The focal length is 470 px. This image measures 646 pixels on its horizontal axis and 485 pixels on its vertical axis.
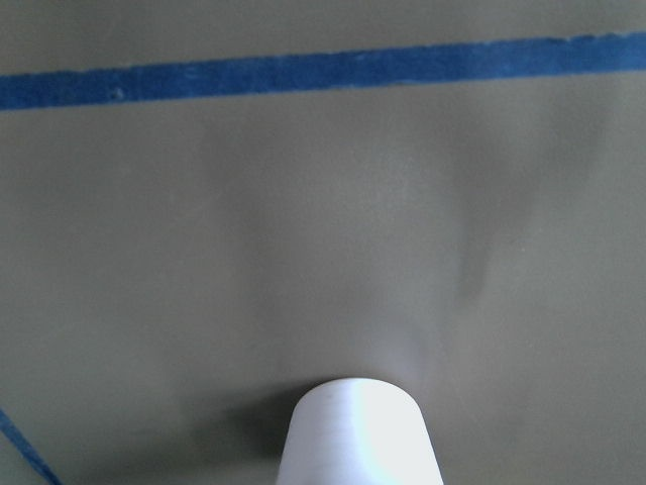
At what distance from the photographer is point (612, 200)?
14.5 cm

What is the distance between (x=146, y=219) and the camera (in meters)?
0.15

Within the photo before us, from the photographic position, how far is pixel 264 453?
0.785 ft

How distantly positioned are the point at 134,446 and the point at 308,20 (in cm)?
22.2

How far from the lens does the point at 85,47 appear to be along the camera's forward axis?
121 mm

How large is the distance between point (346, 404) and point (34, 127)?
0.14 meters

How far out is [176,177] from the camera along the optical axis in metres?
0.14

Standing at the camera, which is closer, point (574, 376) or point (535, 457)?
point (574, 376)

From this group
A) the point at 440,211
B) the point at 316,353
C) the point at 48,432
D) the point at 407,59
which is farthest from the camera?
the point at 48,432

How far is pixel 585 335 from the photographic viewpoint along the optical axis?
18.2 cm

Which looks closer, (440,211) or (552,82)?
(552,82)

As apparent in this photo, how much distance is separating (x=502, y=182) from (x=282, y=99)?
7.0 cm

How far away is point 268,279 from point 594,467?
20.4cm

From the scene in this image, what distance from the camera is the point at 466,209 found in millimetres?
149

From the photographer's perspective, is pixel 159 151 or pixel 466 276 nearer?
pixel 159 151

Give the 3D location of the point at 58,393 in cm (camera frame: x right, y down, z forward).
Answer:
(-12.2, 7.0, 21.3)

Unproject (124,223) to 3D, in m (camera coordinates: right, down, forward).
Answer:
(-0.066, -0.006, 0.155)

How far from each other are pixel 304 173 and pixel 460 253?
0.06 metres

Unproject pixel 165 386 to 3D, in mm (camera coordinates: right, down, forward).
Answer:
(-71, 65, 208)

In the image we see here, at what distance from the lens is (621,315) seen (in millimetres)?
175

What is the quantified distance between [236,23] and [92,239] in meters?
0.09

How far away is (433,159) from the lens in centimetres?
13.8

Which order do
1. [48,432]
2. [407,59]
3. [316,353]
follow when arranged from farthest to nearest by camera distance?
[48,432] > [316,353] > [407,59]
